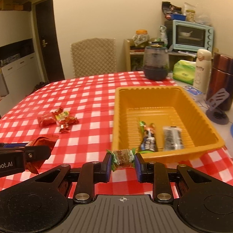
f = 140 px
The dark wrapped bar near <148, 137> and the spot at pixel <211, 180> are 23.9cm apart.
The z-distance from the camera to the spot at pixel <197, 108> is 30.6cm.
The camera depth at the yellow tray near <168, 105> is 43.2cm.
From the lens, the dark wrapped bar near <148, 137> is about 29.8cm away.
